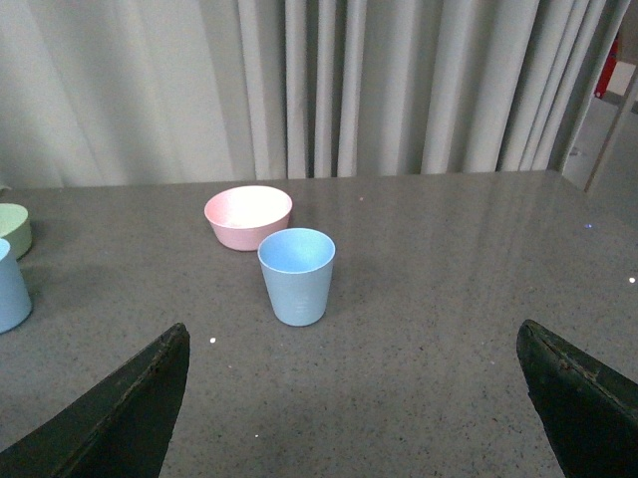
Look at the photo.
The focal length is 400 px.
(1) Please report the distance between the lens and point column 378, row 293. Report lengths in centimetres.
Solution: 46.2
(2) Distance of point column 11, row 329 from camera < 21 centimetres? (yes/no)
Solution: no
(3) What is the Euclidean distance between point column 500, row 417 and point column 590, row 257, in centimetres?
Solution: 30.9
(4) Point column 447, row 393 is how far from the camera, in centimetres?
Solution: 34.7
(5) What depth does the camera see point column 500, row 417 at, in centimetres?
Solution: 32.8
